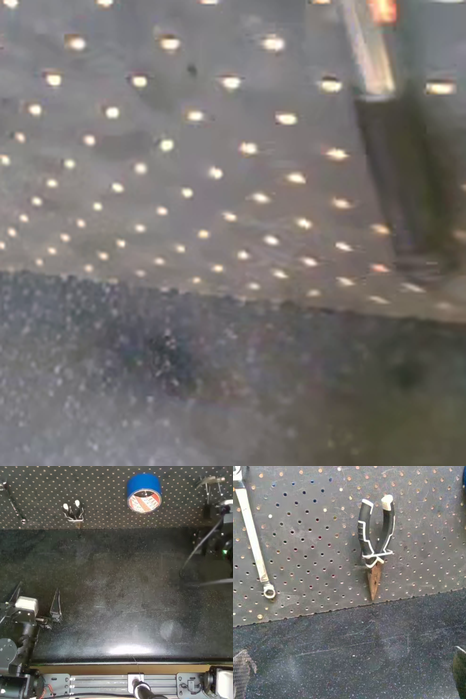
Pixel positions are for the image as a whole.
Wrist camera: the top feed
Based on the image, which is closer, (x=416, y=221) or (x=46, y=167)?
(x=416, y=221)

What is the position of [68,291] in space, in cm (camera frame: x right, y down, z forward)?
(-7.9, 2.8, 29.6)

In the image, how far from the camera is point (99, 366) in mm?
275

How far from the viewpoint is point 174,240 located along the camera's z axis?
0.243m

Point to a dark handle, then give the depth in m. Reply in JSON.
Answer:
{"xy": [385, 121], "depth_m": 0.156}

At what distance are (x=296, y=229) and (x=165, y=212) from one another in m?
0.048

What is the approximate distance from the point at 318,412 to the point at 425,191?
0.109 meters

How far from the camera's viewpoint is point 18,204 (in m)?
0.248

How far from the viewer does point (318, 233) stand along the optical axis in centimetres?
21.4

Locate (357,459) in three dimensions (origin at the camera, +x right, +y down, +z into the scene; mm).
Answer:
(48, 87, 232)

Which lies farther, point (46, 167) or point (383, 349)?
point (383, 349)

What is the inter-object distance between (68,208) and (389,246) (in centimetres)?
12.2

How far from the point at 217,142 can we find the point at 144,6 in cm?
4.8

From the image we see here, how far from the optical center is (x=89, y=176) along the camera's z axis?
0.217 meters

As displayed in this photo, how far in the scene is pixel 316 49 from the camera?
145mm

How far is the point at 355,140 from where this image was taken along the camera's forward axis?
168 millimetres

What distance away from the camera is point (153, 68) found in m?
0.163

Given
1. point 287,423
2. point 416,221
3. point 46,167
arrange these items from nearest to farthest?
point 416,221, point 46,167, point 287,423
